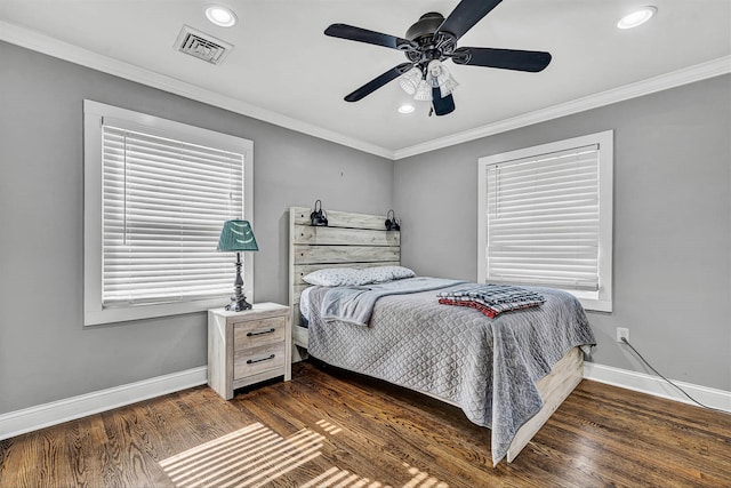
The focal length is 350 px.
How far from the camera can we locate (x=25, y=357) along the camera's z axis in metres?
2.13

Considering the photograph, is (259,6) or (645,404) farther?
(645,404)

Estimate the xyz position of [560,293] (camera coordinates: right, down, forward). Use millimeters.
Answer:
(1607, 405, 2855)

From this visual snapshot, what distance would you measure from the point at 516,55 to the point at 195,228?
2.55 m

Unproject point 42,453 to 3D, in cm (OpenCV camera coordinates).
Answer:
(-177, 115, 190)

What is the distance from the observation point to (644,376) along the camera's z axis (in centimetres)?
271

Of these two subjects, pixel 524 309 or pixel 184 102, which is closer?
pixel 524 309

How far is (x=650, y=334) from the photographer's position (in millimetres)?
2711

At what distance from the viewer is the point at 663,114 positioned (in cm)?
268

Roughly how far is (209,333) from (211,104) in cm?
191

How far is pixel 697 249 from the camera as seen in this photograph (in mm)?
2516

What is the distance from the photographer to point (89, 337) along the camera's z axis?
2348 millimetres

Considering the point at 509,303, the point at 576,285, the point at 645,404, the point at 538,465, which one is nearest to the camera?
the point at 538,465

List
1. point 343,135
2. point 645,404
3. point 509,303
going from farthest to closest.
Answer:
point 343,135 → point 645,404 → point 509,303

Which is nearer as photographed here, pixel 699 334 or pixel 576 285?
pixel 699 334

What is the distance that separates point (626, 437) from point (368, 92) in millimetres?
2619

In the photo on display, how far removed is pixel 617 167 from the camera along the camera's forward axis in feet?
9.44

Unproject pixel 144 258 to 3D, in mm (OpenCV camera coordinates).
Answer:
(-1640, 110, 2568)

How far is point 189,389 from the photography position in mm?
2744

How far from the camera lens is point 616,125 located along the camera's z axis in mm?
2891

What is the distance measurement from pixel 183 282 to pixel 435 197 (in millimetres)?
2812

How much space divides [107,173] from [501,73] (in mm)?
2918

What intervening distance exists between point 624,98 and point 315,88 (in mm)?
2529
